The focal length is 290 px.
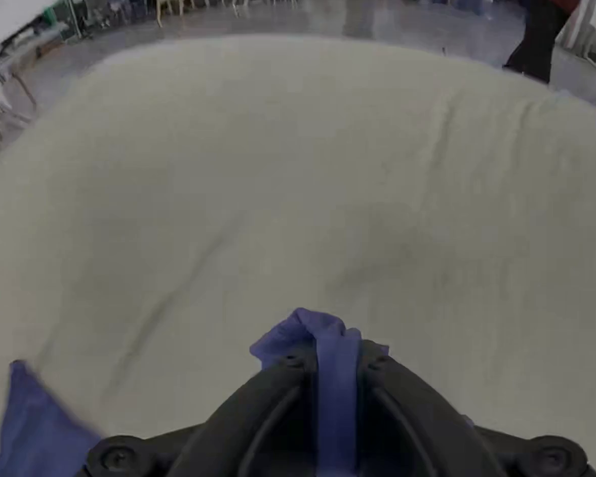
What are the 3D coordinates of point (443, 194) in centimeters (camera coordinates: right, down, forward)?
(18.9, -5.7, 33.9)

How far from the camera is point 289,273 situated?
29.6 cm

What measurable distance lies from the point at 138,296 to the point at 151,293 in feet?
0.057

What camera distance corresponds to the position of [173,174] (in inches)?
15.74

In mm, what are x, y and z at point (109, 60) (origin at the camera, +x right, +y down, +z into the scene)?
(-810, -711, 886)

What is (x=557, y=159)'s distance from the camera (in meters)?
0.370

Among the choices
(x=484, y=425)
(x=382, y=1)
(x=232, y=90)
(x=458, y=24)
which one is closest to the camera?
(x=484, y=425)

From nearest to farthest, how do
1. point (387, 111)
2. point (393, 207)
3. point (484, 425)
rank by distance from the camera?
1. point (484, 425)
2. point (393, 207)
3. point (387, 111)

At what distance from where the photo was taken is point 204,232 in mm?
334

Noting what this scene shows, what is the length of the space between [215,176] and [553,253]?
46.7 cm

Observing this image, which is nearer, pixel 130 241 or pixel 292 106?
pixel 130 241

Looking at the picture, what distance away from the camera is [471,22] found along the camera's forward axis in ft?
10.403

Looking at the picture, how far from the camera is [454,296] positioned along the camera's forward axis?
26.1cm

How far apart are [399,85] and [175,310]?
0.560m

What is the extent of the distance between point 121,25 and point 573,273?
715.9 centimetres

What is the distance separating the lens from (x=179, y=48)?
0.787 meters

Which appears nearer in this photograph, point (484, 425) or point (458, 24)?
point (484, 425)

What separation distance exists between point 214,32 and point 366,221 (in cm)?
339.9

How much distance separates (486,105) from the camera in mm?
470

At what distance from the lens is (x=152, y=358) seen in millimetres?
254

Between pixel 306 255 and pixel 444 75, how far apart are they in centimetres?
58.1

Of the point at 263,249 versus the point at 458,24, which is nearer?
the point at 263,249

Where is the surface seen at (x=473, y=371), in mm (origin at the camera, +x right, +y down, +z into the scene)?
(160, 128, 217)
